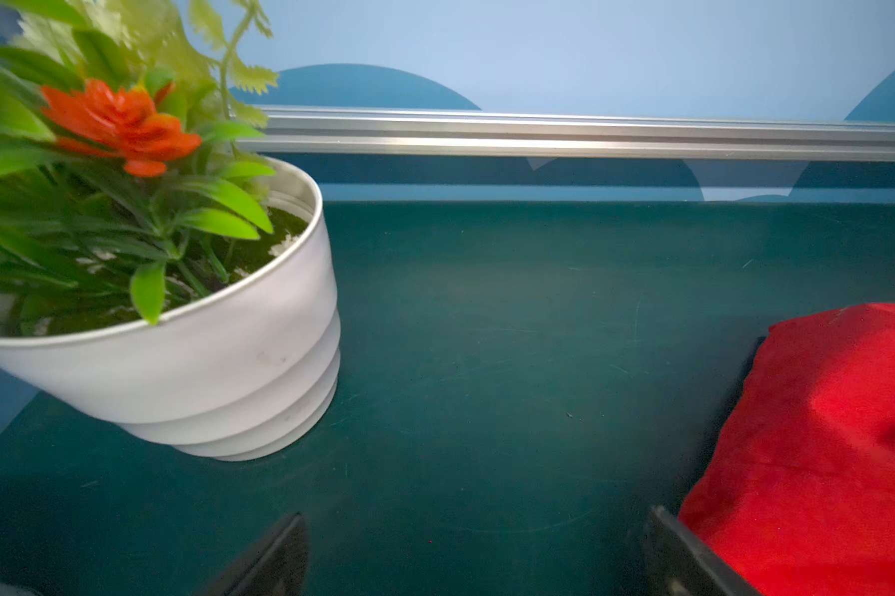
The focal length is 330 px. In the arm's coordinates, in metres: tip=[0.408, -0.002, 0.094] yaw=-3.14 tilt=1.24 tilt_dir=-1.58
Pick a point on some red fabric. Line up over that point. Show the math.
Red fabric: pixel (824, 500)
Going straight down, the gripper lands at: (461, 587)
Gap right in the image: about 0.129 m
Gap up in the image: about 0.014 m
Image right, in the arm's axes = (cos(yaw), sin(yaw)) = (cos(-3.14), sin(-3.14)) = (-1.000, -0.002)
Image up, in the arm's axes = (-sin(yaw), cos(yaw)) = (0.002, -1.000)
Move = gap right * image right + gap up * image up = 0.129 * (-1.000, -0.002) + 0.014 * (0.002, -1.000) = (-0.129, -0.014) m
New position = tip + move = (0.408, -0.002) + (-0.129, -0.014) = (0.279, -0.016) m
Distance to move = sqrt((-0.129)^2 + (-0.014)^2) = 0.130 m
Lined up before moving (within 0.02 m)? 0.130 >= 0.02, so no
